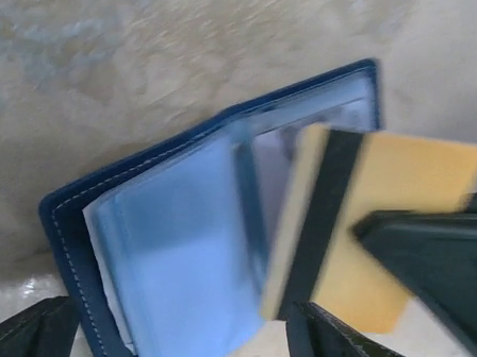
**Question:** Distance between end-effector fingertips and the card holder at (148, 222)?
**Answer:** Measured from the fingertips, the card holder is 1.2 inches away.

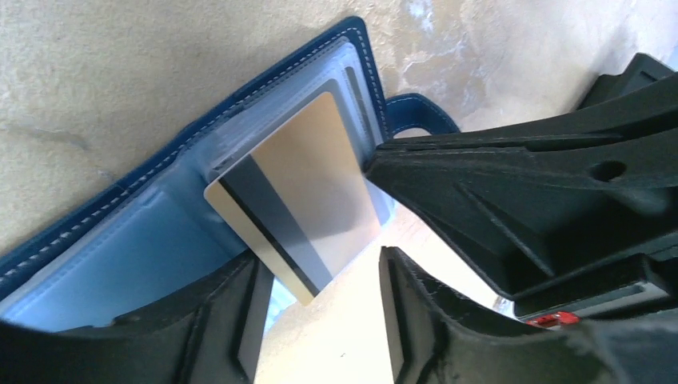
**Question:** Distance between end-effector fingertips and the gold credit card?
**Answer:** Measured from the fingertips, the gold credit card is 1.3 inches away.

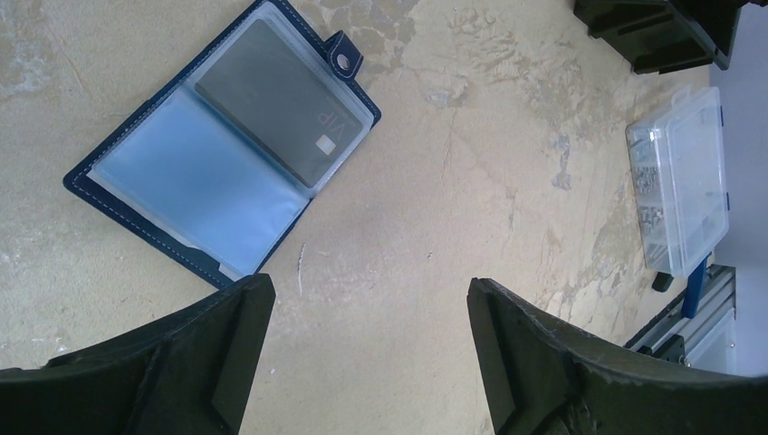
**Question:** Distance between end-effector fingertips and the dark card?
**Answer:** Measured from the fingertips, the dark card is 5.4 inches away.

